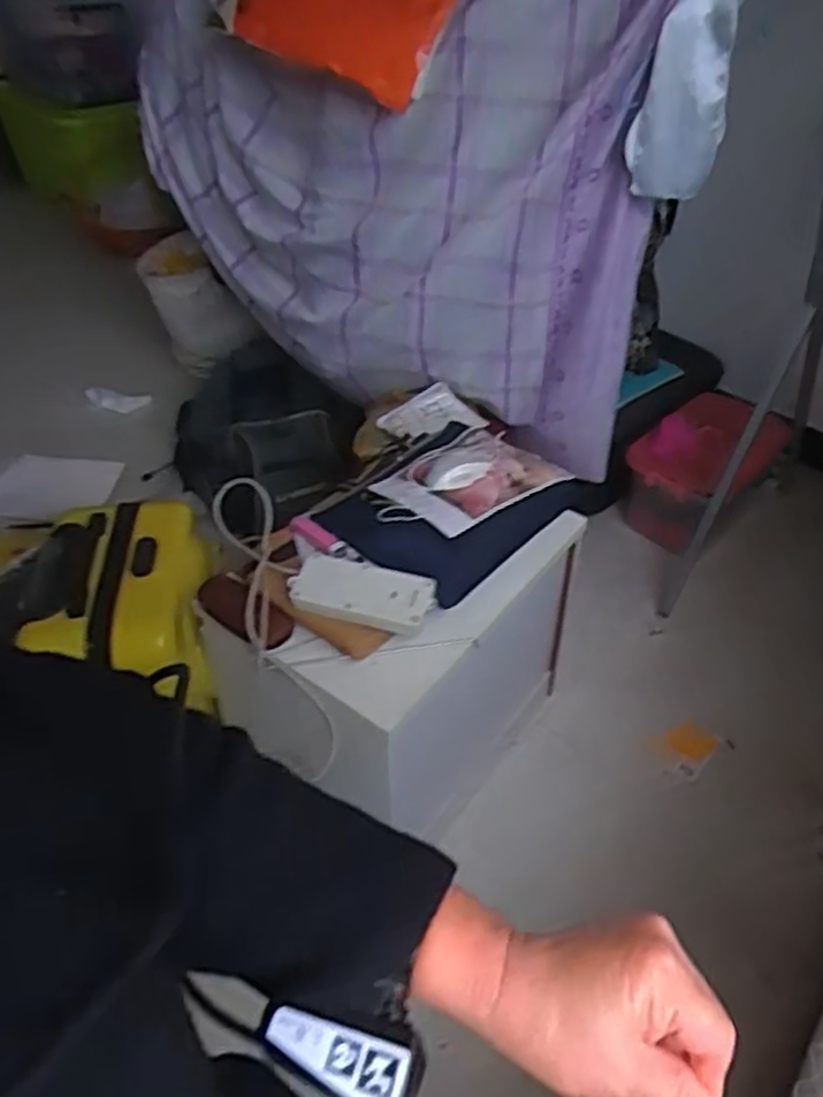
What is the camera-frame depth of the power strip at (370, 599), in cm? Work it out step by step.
Opposite edges: (291, 577), (428, 614)
Actual size across the view ≈ 18.7 cm
Size in the image = √((428 − 291)² + (614 − 577)²) = 142 px
Focal length ≈ 800 px
Depth = focal length × actual size ÷ size in the image = 800 × 18.7 ÷ 142 = 105.4 cm
